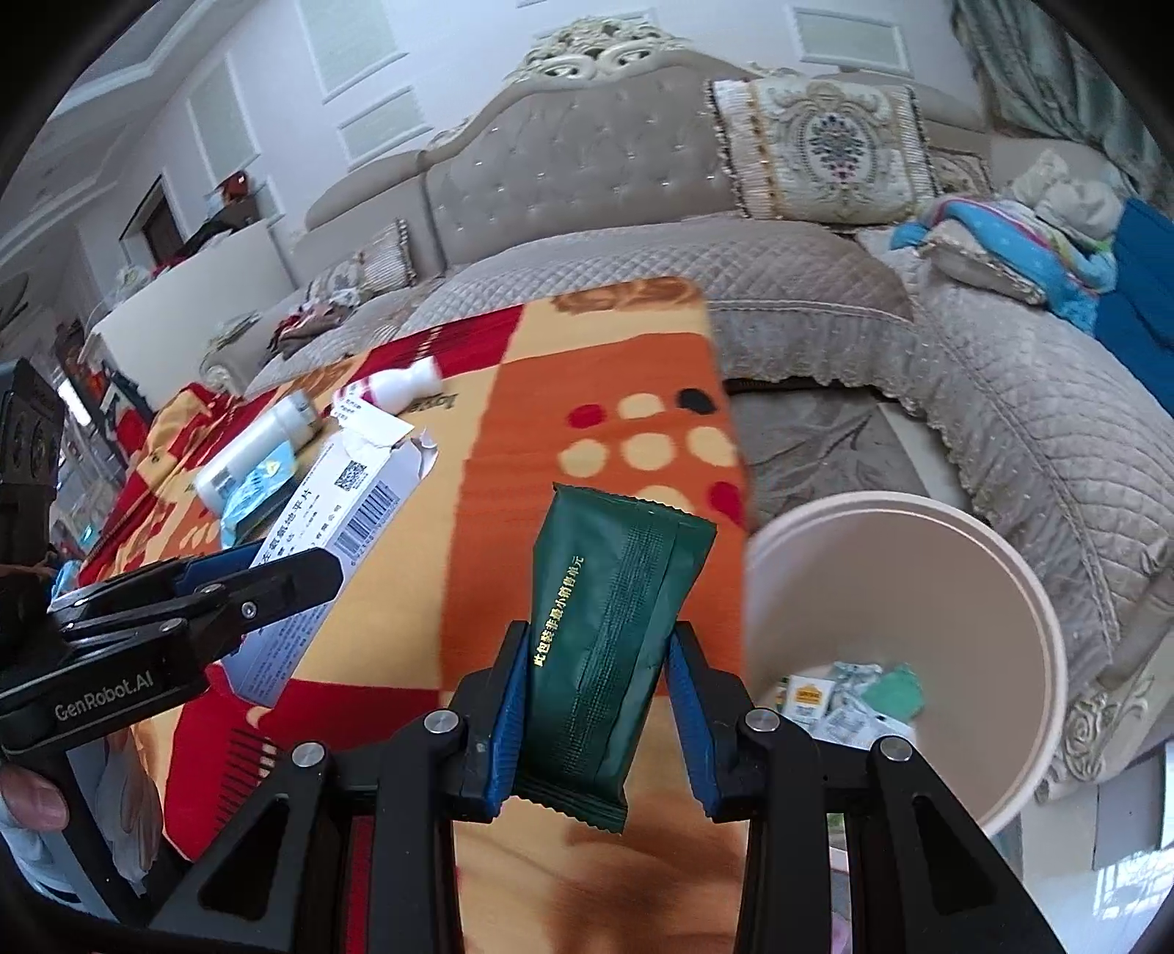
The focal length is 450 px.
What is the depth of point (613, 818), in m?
0.093
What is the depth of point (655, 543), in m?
0.118
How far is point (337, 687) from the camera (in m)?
0.212
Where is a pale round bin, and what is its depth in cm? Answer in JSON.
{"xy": [886, 577], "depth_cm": 32.8}
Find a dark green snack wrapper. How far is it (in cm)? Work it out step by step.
Position in the image: (617, 564)
Opposite edges: (529, 634), (658, 675)
Apparent span = √((658 − 529)² + (675 − 634)²) = 135 px
Actual span ≈ 3.3 cm
Distance = focal length × actual span / apparent span = 450 × 3.3 / 135 = 11.0 cm
